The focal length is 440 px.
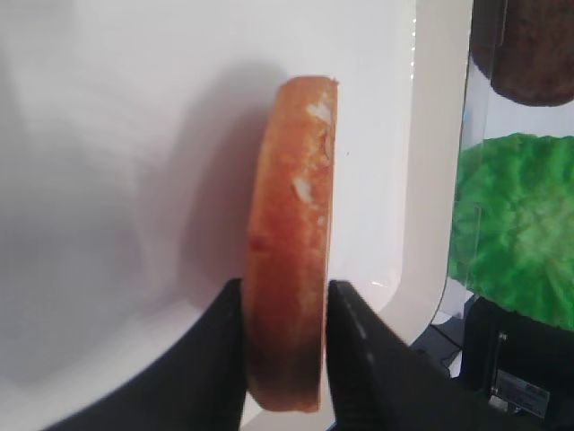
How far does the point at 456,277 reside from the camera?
29.3 cm

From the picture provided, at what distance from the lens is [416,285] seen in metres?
0.264

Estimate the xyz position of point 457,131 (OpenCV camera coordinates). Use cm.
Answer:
(8.5, -3.2, 22.1)

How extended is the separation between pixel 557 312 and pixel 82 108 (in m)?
0.282

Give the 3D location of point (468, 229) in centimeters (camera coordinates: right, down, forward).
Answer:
(11.2, 2.1, 27.5)

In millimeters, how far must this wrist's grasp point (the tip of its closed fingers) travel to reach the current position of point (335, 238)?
90

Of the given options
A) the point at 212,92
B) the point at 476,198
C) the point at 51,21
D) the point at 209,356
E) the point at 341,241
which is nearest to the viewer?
the point at 209,356

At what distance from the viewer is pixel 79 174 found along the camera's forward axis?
11.6 cm

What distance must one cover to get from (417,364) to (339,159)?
0.126 m

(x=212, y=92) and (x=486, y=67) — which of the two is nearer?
(x=212, y=92)

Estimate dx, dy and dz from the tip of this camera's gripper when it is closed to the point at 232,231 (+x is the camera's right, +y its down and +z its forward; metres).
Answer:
(-0.021, -0.015, 0.039)

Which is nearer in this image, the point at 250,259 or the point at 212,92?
the point at 250,259

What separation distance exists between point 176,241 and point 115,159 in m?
0.035

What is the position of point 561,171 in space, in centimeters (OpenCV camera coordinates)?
(15.0, -1.3, 24.3)

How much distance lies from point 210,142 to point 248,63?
30 millimetres

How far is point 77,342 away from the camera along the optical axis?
128 mm

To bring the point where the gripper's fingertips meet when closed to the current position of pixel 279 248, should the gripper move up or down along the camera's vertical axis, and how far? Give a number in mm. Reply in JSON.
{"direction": "up", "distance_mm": 17}

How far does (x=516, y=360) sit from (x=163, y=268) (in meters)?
0.422

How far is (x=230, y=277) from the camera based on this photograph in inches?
6.47

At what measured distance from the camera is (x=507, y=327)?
1.437 ft

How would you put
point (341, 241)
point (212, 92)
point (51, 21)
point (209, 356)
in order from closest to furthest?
1. point (209, 356)
2. point (51, 21)
3. point (212, 92)
4. point (341, 241)

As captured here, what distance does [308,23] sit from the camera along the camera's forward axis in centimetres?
16.2

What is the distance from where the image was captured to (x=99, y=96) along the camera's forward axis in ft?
0.378

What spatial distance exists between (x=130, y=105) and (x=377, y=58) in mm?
117

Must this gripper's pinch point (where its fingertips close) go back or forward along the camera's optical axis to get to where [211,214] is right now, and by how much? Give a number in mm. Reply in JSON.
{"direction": "forward", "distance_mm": 30}

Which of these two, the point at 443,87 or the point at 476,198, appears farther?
the point at 476,198

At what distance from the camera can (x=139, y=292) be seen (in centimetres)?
13.8
